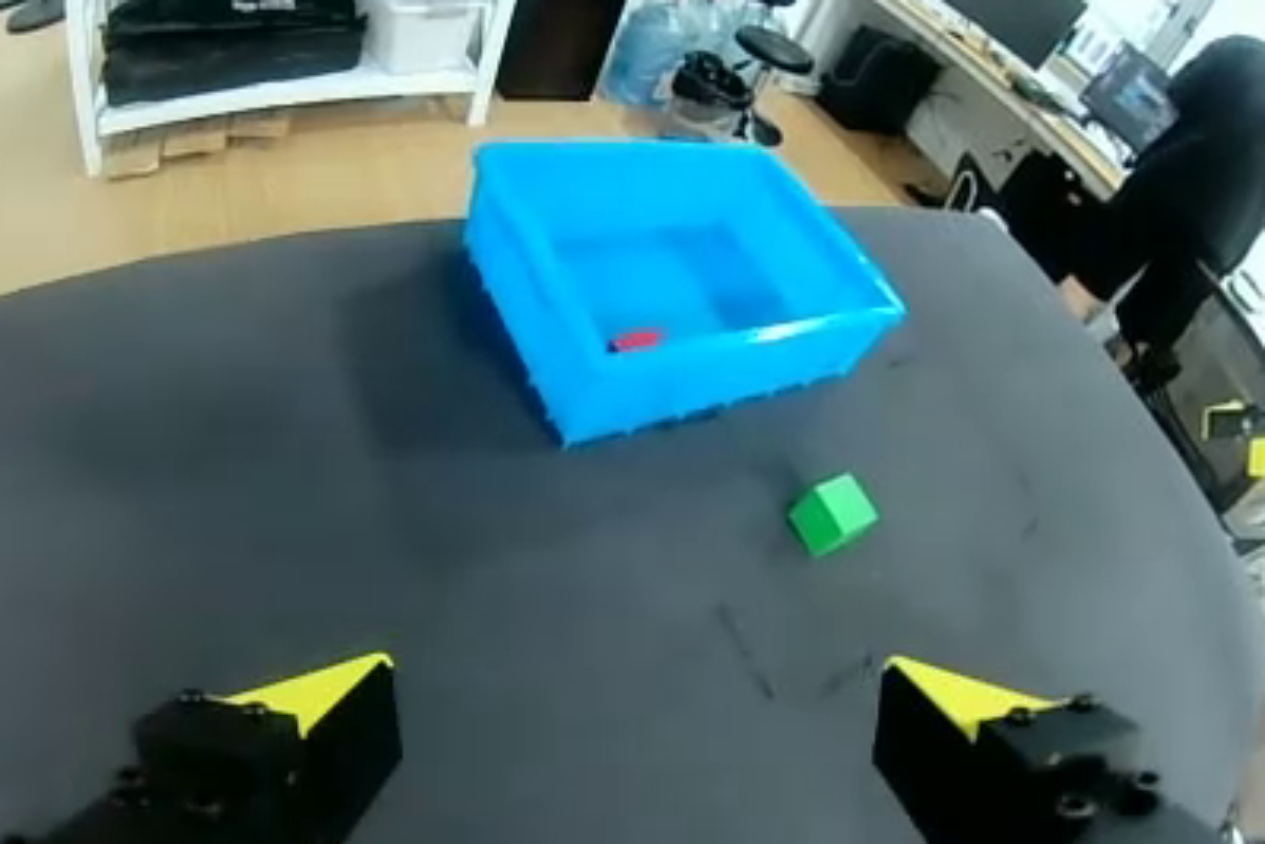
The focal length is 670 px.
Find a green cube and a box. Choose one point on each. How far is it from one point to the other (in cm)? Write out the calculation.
Green cube: pixel (829, 509), depth ≈ 32.9 cm
Box: pixel (686, 277), depth ≈ 43.9 cm
Difference across the image ≈ 15.5 cm
Depth difference = 43.9 - 32.9 = 11.0 cm
Straight-line distance = sqrt(difference across the image^2 + depth difference^2) = sqrt(15.5^2 + 11.0^2) = 19.0 cm
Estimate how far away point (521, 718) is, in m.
0.246
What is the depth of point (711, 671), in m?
0.286
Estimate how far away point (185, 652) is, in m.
0.211
